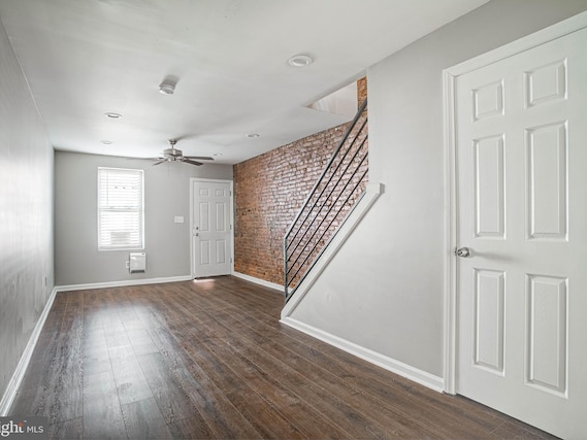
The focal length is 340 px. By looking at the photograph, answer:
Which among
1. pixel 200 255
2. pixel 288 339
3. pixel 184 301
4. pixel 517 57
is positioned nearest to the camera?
pixel 517 57

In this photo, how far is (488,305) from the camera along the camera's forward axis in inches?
82.7

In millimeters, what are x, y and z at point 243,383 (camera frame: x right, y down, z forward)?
(-365, 1221, 2540)

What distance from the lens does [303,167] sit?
5.40 meters

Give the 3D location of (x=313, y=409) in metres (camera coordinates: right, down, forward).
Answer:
(0.13, 1.21, 2.17)

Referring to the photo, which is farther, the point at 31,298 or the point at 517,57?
the point at 31,298

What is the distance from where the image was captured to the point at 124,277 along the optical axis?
6792 millimetres

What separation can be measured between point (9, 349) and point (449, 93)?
11.7 ft

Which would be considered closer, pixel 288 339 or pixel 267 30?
pixel 267 30

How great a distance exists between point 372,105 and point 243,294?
155 inches

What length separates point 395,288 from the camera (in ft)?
8.80

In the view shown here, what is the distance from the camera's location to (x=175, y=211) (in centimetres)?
731

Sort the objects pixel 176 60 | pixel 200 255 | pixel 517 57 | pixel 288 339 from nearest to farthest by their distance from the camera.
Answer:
1. pixel 517 57
2. pixel 176 60
3. pixel 288 339
4. pixel 200 255

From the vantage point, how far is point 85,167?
21.3ft

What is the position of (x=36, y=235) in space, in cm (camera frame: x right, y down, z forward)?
(-290, 17, 395)

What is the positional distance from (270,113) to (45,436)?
3.55 m

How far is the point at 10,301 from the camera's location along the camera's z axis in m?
2.54

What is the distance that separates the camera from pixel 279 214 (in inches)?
239

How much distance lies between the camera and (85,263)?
645 centimetres

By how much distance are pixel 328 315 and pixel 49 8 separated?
10.5ft

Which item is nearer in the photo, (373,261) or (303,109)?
(373,261)

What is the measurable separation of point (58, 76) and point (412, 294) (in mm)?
3578

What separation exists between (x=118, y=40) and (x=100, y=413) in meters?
2.55
